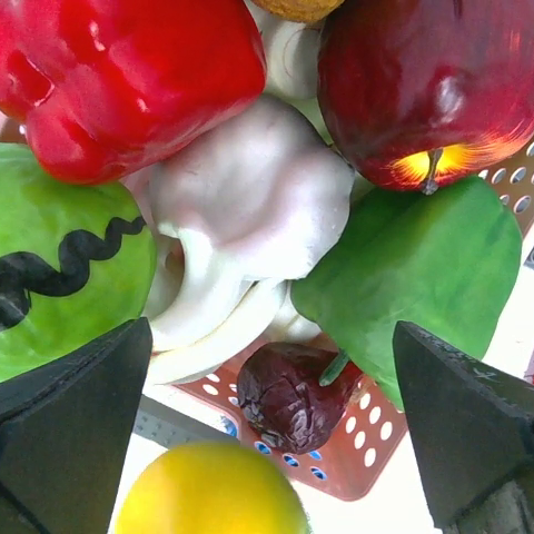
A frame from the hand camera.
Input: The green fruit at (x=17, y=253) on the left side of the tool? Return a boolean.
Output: True
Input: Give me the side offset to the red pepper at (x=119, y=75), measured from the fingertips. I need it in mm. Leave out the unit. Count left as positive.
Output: +35
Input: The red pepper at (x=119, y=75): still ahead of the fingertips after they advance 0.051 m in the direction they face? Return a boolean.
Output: False
